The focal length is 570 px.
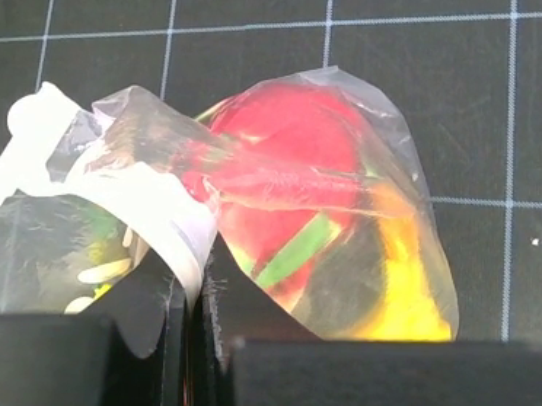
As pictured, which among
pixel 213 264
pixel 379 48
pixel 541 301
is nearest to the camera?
pixel 213 264

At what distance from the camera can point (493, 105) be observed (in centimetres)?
33.1

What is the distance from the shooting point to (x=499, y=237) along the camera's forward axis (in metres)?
0.322

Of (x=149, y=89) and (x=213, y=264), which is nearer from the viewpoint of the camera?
(x=213, y=264)

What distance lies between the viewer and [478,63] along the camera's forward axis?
33.6cm

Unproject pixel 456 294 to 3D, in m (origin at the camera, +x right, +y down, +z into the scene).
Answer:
(0.099, 0.049, 0.324)

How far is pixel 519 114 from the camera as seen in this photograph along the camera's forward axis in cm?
32.7

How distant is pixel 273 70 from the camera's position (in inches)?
14.29

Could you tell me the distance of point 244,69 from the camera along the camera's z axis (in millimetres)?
368

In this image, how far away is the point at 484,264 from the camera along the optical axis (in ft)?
1.057

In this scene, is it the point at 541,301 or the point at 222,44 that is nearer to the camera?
the point at 541,301

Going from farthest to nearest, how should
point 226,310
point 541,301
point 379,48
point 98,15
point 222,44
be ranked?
point 98,15, point 222,44, point 379,48, point 541,301, point 226,310

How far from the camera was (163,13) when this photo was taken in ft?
1.270

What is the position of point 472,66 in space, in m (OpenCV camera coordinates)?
(0.114, -0.078, 0.336)

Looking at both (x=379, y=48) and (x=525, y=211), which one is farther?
(x=379, y=48)

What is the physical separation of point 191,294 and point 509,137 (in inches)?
10.84

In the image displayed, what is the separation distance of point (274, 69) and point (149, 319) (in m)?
0.300

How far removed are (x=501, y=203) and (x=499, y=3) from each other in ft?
0.378

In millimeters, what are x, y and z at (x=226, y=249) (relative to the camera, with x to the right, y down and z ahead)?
(-10, 10, 122)

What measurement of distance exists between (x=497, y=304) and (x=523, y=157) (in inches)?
3.15

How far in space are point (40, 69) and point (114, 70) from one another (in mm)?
64

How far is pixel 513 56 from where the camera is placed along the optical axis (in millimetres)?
332
